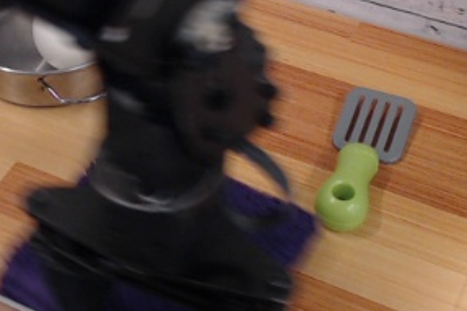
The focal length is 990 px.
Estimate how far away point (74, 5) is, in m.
0.221
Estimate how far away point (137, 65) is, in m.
0.243
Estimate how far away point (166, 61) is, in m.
0.249
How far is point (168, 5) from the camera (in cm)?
23.6
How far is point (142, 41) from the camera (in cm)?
23.7
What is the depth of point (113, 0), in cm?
22.5
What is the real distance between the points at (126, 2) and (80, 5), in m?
0.010
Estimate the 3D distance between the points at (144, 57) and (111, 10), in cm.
2.1
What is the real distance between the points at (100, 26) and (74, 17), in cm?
0.9
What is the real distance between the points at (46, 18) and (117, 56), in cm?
2.3
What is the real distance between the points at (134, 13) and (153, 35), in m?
0.011
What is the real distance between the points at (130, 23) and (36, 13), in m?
0.025
